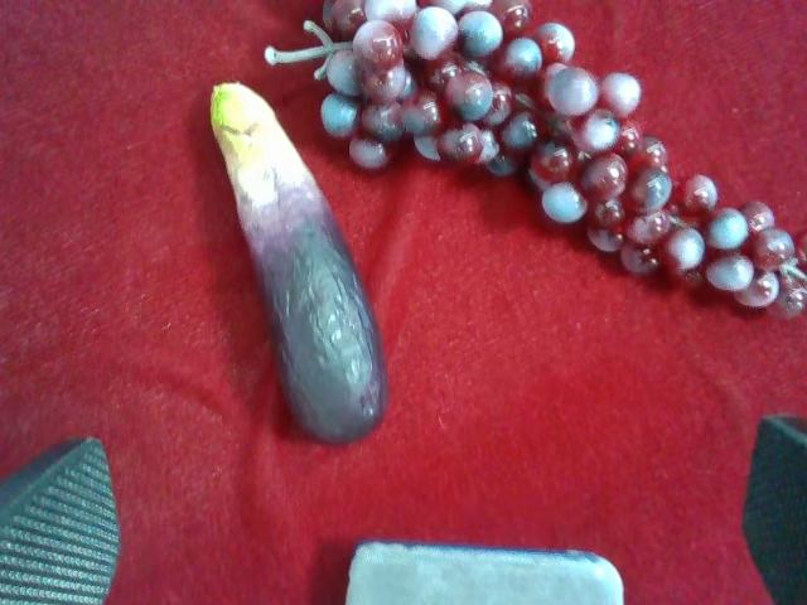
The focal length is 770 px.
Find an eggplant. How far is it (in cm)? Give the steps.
Pixel: (323, 327)
Edges: (259, 95), (352, 441)
Span in pixels = sqrt((352 - 259)^2 + (441 - 95)^2) = 358 px
Actual span: about 14.6 cm
Depth = focal length * actual span / span in pixels = 770 * 14.6 / 358 = 31.4 cm
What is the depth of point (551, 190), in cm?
31.9
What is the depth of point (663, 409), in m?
0.354
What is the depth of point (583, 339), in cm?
35.1
